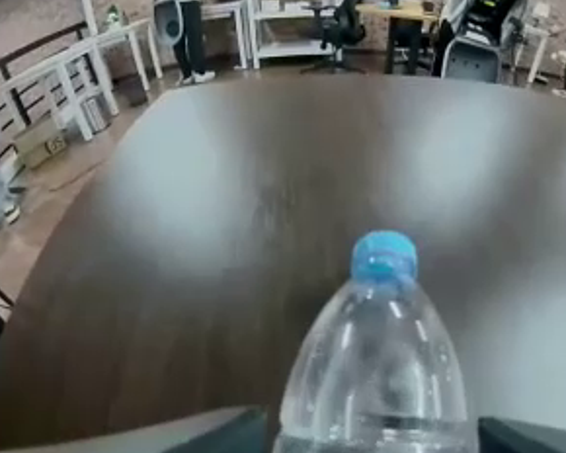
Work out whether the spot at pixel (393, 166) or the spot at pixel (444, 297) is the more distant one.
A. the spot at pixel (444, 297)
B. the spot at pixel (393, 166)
B

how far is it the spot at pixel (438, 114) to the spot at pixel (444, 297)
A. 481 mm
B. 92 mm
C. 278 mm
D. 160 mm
C

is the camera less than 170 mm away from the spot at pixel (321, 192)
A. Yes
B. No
B

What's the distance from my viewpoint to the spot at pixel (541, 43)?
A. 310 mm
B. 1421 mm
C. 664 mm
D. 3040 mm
D

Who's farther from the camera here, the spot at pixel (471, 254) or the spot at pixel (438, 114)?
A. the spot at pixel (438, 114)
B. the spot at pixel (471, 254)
A

